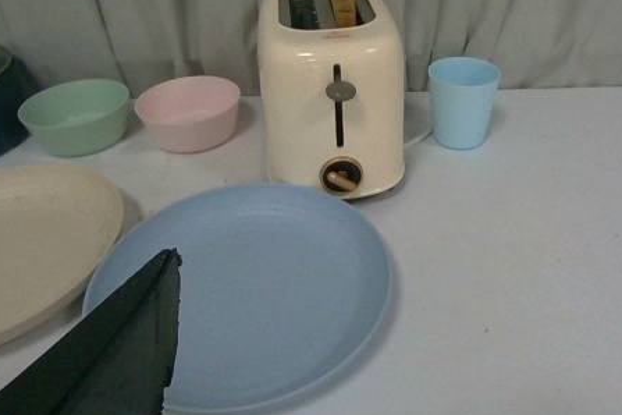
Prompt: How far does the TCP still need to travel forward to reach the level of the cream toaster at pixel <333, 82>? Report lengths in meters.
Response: 0.335

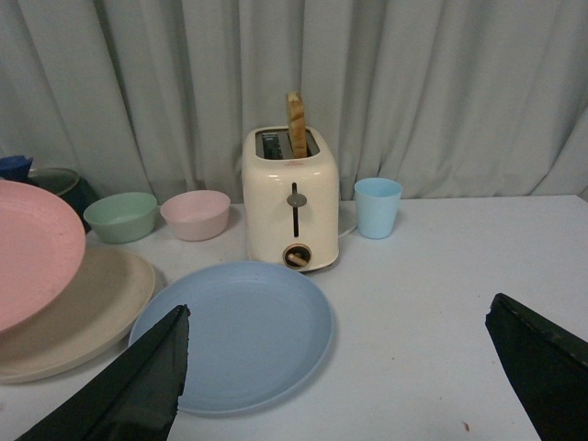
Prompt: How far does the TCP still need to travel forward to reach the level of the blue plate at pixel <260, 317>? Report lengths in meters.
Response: 0.263

